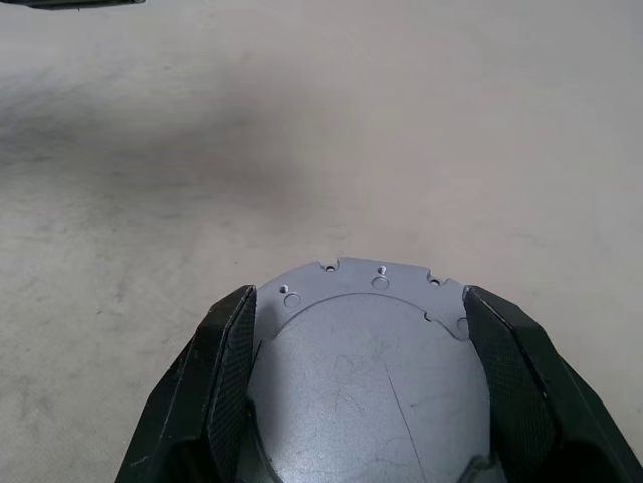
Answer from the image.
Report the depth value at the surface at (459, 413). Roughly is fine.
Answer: Roughly 3 inches from the viewpoint.
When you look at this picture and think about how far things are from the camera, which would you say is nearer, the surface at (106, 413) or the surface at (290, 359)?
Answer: The surface at (290, 359) is nearer.
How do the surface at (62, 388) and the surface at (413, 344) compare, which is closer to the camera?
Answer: Should be the surface at (413, 344).
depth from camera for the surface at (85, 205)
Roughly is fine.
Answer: It's 7 inches away.
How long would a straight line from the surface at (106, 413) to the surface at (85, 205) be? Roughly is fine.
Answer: Approximately 4 inches.
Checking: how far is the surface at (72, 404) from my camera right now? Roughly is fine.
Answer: About 5 inches from the camera.
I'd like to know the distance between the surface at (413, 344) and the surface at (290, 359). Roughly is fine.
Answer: About 1 inch, straight-line.
